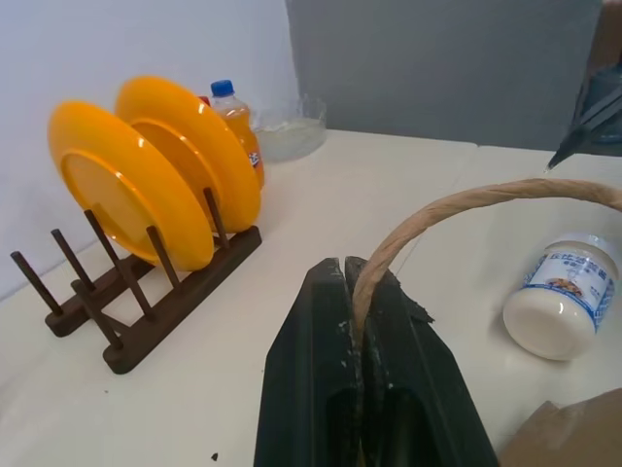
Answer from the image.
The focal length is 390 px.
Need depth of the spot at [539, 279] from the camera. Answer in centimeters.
27.5 centimeters

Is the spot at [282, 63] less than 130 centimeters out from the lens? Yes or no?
yes

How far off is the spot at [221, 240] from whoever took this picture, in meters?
0.415 meters

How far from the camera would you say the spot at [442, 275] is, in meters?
0.364 meters

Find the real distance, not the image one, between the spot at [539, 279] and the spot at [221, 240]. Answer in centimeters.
29.8 centimeters

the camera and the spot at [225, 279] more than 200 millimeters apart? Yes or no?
yes

